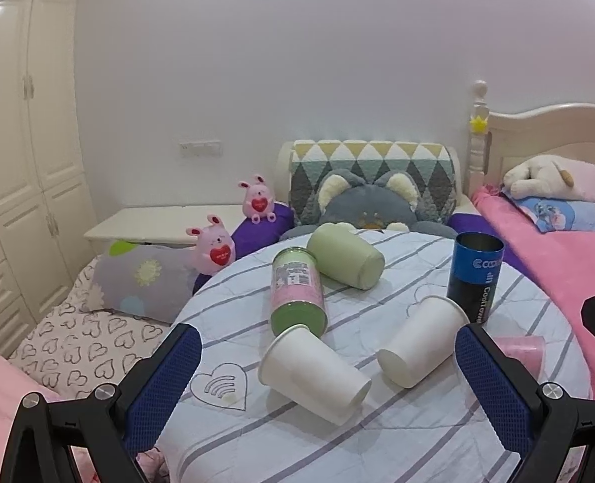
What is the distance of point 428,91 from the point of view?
112.9cm

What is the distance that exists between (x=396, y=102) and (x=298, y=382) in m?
1.259

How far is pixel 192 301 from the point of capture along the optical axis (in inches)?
17.58

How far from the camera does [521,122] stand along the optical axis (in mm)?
1038

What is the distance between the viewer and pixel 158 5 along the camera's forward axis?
1.145 meters

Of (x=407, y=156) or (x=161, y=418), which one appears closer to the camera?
(x=161, y=418)

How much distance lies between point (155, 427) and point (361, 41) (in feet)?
4.599

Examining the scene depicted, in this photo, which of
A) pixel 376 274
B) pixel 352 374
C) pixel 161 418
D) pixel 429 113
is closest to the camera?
pixel 161 418

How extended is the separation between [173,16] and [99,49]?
585 mm

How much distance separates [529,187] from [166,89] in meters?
1.762

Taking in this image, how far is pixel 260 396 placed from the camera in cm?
28.5

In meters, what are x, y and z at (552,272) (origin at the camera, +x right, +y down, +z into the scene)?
(0.718, 0.093, 0.650)

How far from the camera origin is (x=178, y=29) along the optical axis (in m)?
1.199

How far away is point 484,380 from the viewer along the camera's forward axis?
0.258 feet

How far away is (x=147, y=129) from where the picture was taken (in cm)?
147.8

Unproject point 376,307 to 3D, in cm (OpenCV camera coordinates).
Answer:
(10.7, 9.1, 40.5)

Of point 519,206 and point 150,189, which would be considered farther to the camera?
point 150,189

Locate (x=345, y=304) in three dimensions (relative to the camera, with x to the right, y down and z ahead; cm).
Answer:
(6.6, 8.8, 41.8)

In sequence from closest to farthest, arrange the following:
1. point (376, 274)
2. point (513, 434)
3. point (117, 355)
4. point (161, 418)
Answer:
point (513, 434) → point (161, 418) → point (376, 274) → point (117, 355)

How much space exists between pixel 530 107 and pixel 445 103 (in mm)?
448

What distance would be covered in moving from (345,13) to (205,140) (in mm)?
904

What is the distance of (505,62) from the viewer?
0.966 m

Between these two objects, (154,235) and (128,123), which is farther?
(128,123)
